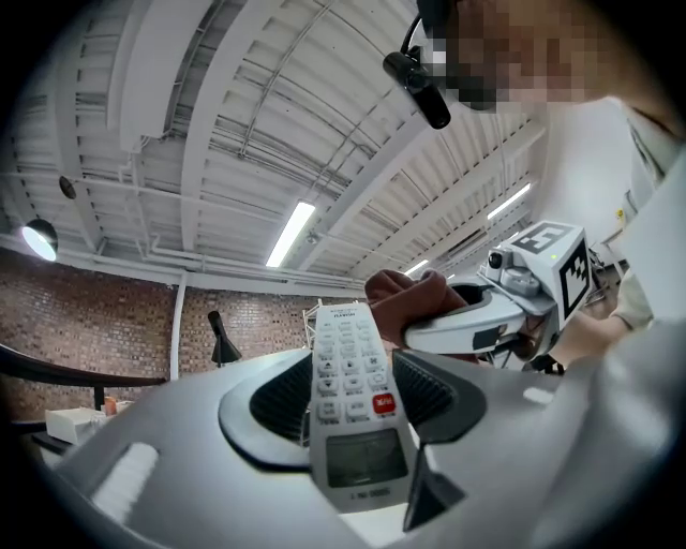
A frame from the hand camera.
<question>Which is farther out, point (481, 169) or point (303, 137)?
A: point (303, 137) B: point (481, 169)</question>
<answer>B</answer>
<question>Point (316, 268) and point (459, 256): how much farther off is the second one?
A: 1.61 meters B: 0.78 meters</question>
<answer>B</answer>
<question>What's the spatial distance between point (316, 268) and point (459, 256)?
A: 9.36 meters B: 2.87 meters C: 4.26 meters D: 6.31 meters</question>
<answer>C</answer>
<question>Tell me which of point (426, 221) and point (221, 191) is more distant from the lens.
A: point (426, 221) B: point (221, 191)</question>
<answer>A</answer>
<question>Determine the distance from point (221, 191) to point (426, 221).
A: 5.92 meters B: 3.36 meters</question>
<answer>B</answer>
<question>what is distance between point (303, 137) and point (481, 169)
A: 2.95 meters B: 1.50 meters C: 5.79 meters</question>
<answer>A</answer>
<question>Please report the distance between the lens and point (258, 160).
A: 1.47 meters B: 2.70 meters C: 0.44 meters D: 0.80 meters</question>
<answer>A</answer>
